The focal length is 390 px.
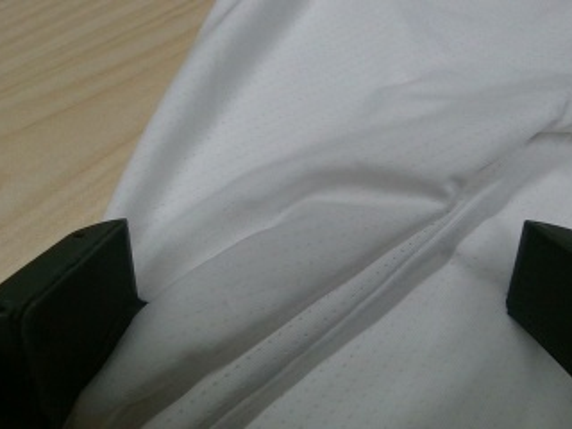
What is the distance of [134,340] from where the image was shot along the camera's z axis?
83mm

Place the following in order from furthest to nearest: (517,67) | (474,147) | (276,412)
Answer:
1. (517,67)
2. (474,147)
3. (276,412)

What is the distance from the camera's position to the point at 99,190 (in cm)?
11.7

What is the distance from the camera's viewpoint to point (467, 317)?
9.1 cm

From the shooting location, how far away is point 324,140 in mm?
113

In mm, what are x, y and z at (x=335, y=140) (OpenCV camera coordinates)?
(14, -21, 112)

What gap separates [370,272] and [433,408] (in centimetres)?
3.2

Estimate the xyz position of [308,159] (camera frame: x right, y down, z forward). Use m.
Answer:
(0.006, -0.015, 0.105)

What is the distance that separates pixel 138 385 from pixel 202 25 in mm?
127

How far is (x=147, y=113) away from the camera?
130mm

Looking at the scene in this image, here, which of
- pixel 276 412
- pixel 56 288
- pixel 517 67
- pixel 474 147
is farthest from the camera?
pixel 517 67

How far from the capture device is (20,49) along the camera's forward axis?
0.471 feet

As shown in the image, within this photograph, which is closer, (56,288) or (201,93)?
(56,288)

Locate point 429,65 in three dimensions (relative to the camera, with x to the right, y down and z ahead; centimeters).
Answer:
(5.0, -5.2, 13.5)

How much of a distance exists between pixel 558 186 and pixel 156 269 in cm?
10.8

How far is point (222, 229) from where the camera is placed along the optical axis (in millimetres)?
98

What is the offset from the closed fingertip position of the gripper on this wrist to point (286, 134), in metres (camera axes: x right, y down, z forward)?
(-0.009, -0.031, 0.001)

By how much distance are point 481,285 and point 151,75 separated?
0.12 metres

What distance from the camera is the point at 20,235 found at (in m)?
0.11

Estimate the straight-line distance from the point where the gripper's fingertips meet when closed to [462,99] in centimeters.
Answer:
6.4

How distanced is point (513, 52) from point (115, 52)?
0.477 ft

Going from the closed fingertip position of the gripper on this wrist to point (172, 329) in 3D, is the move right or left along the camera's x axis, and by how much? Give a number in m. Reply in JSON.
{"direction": "left", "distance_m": 0.034}

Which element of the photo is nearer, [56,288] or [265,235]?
[56,288]

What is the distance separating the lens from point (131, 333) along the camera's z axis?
83 millimetres

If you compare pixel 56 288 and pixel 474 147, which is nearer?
pixel 56 288

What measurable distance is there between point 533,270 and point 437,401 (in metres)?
0.04

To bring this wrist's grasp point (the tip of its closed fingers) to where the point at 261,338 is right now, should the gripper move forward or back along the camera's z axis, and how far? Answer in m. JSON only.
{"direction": "back", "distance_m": 0.026}
